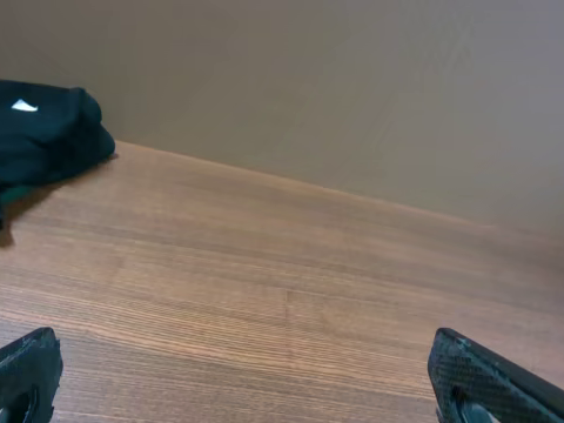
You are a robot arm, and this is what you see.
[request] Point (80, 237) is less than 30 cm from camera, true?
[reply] no
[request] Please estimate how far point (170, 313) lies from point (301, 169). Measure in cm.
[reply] 37.1 cm
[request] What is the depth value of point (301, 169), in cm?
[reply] 63.3 cm
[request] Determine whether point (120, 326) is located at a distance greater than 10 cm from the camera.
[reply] yes
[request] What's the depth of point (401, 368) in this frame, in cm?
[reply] 34.4 cm
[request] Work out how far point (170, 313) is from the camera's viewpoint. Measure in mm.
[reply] 320 mm
